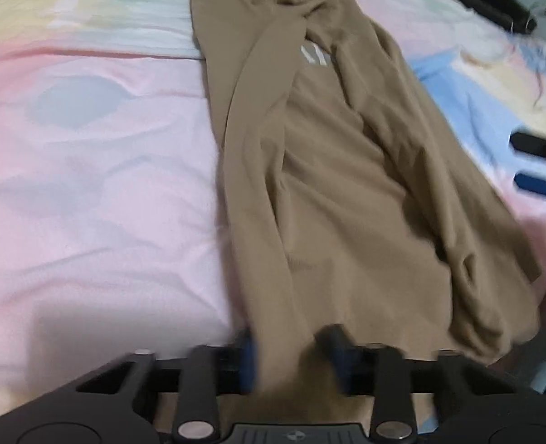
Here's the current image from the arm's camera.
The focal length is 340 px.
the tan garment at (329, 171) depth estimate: 22.0cm.
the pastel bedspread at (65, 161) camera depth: 17.9cm.
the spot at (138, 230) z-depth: 17.1cm.
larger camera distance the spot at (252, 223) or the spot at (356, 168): The spot at (356, 168).
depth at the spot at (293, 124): 23.5cm.
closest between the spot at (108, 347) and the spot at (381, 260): The spot at (108, 347).
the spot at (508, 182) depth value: 31.1cm.
